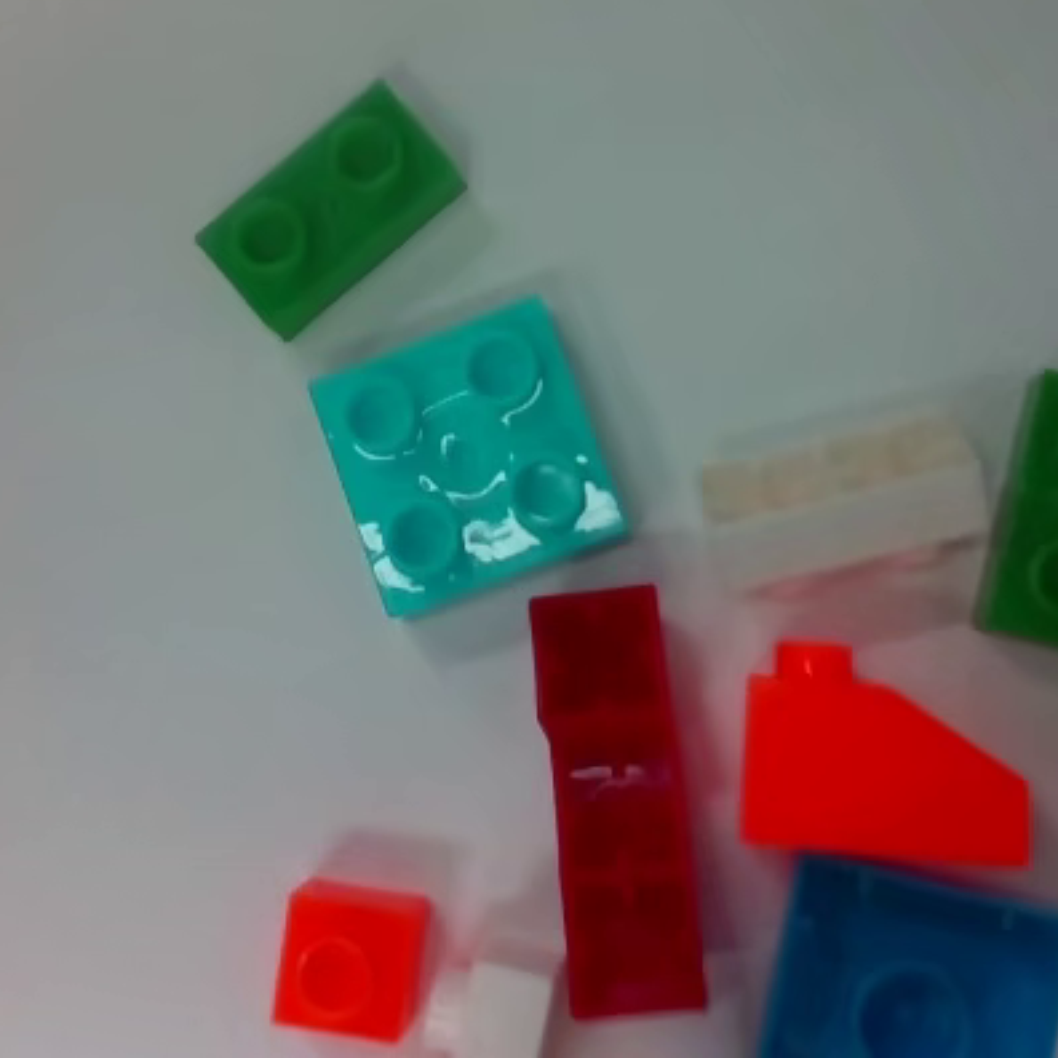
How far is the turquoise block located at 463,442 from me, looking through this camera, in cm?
19.6
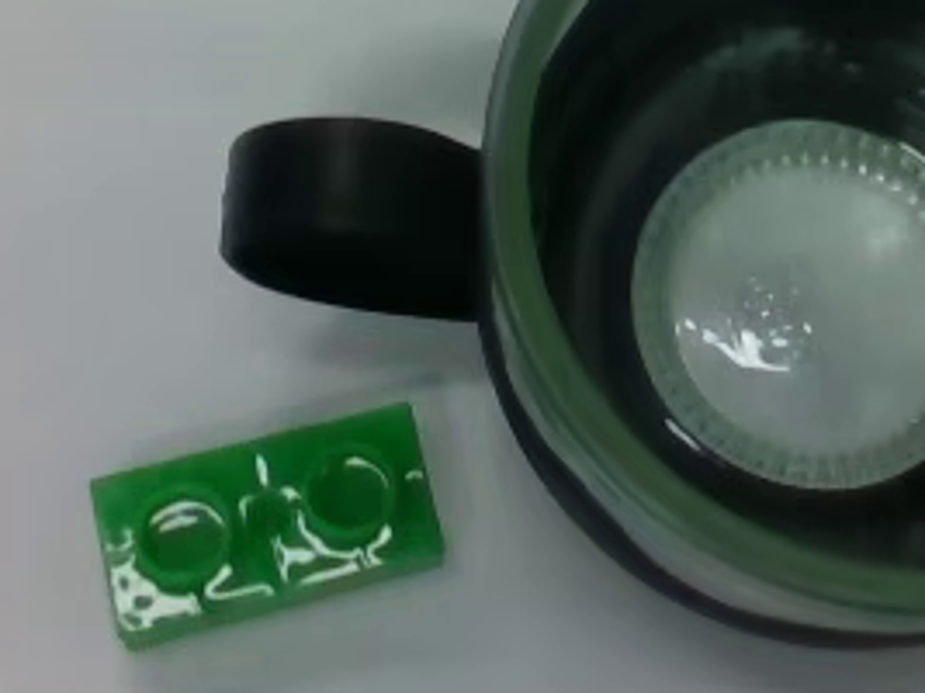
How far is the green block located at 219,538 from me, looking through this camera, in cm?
20.3
